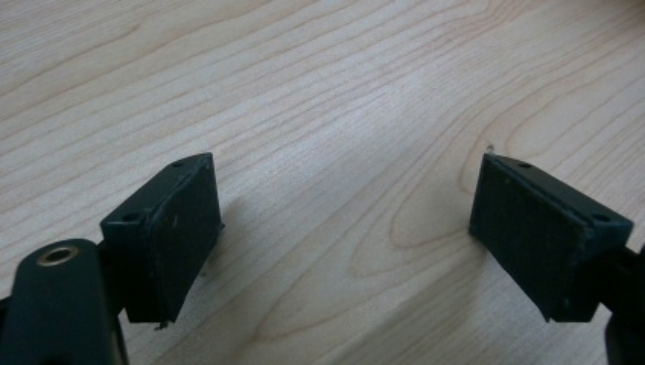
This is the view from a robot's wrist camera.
### What depth would a depth sensor at the camera report for pixel (81, 110)?
0.120 m

### From where this photo was taken, how far away is pixel (46, 46)?
0.132 m

### depth from camera for pixel (297, 55)
0.130 m

### Pick the nearer of pixel (11, 174) and pixel (43, 61).
pixel (11, 174)

### Does pixel (72, 142) lie beyond 0.3 m of the camera?
no

### Estimate the camera's range to pixel (592, 76).
0.127 m

### How far is pixel (46, 46) away from pixel (11, 174)?
0.058 m

